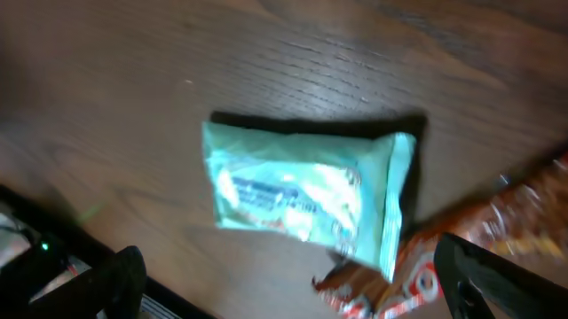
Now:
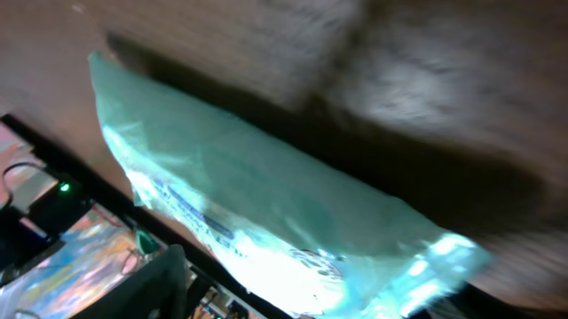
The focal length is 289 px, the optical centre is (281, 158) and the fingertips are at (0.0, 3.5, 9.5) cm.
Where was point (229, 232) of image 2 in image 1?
[294, 191]
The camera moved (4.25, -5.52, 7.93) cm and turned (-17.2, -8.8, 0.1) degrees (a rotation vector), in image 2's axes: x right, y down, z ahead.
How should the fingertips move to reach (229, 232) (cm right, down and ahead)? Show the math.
Same point in image 1: (294, 191)
Lens distortion: small
With the camera's turn undone = (294, 191) rotated by (17.2, 8.8, -0.1) degrees = (340, 103)
Shift in y = 103 - 232 = -129 px
Pixels from centre = 103 - 158 = -55 px
Depth = (focal length * move down - pixels from centre * move ahead) / shift = (289 * (-5.52) - (-55) * 7.93) / (-129) = (-1595.28 - (-436.15)) / (-129) = -1159.13 / (-129) = 9.0 cm
Right of the camera = (x - centre x) * depth / focal length = (229 - 281) * 9.0 / 289 = -1.6 cm
Down from the camera = (y - centre y) * depth / focal length = (232 - 158) * 9.0 / 289 = 2.3 cm
Offset = (right, down, depth) - fingertips = (-1.6, 2.3, 9.0) - (0.0, 3.5, 9.5) = (-1.6, -1.2, -0.5) cm
If I closed now, would that point be between the fingertips? maybe
